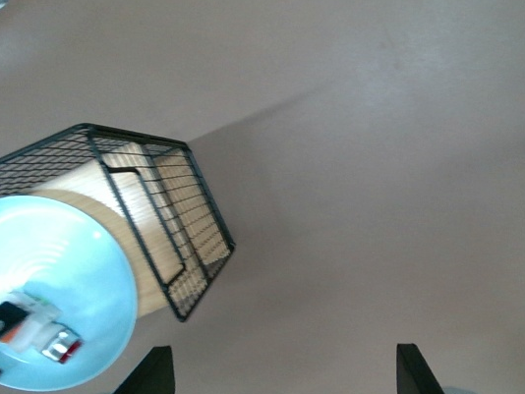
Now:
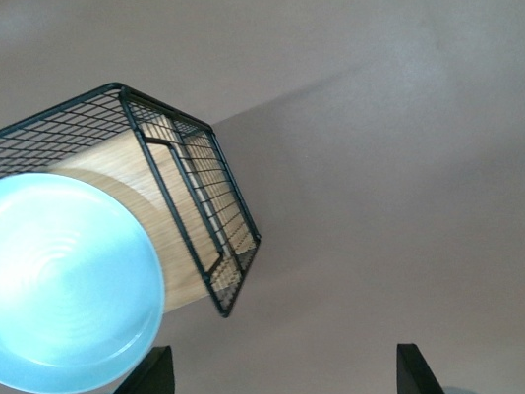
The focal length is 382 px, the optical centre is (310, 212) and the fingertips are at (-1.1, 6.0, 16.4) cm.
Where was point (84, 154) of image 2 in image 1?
[64, 177]
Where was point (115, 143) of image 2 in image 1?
[91, 167]
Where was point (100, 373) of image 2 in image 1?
[82, 371]
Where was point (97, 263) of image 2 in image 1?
[78, 273]
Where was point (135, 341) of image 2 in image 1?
[113, 342]
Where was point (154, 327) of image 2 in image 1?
[128, 330]
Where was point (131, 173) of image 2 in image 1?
[105, 193]
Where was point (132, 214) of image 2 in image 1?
[106, 230]
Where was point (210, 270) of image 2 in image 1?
[171, 281]
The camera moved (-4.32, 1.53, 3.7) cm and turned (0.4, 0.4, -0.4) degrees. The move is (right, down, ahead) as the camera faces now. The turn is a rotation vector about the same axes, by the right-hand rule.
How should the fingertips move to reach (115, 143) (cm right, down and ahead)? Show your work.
In image 1: (91, 167)
Lens distortion: small
With the camera's turn undone = (91, 167) rotated by (-0.4, -0.4, 0.4) degrees = (88, 168)
Shift in x = 88 - 115 = -27 px
Pixels from centre = 88 - 310 = -222 px
Depth = (focal length · move right - pixels from centre · move ahead) / shift = (382 · (-4.32) - (-222) · 3.7) / (-27) = (-1650.24 - (-821.4)) / (-27) = -828.84 / (-27) = 30.7 cm
Right of the camera = (x - centre x) · depth / focal length = (115 - 310) · 30.7 / 382 = -15.7 cm
Down from the camera = (y - centre y) · depth / focal length = (143 - 212) · 30.7 / 382 = -5.5 cm
Offset = (right, down, depth) - fingertips = (-15.7, -5.5, 30.7) - (-1.1, 6.0, 16.4) = (-14.6, -11.5, 14.3) cm
Between the fingers? no
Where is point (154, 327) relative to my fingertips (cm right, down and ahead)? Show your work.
In image 1: (128, 330)
Lens distortion: small
With the camera's turn undone = (128, 330) rotated by (-0.4, -0.4, 0.4) degrees = (123, 332)
Shift in x = 123 - 154 = -31 px
Pixels from centre = 123 - 310 = -187 px
Depth = (focal length · move right - pixels from centre · move ahead) / shift = (382 · (-4.32) - (-187) · 3.7) / (-31) = (-1650.24 - (-691.9)) / (-31) = -958.34 / (-31) = 30.9 cm
Right of the camera = (x - centre x) · depth / focal length = (154 - 310) · 30.9 / 382 = -12.6 cm
Down from the camera = (y - centre y) · depth / focal length = (327 - 212) · 30.9 / 382 = 9.3 cm
Offset = (right, down, depth) - fingertips = (-12.6, 9.3, 30.9) - (-1.1, 6.0, 16.4) = (-11.5, 3.3, 14.5) cm
Between the fingers? no
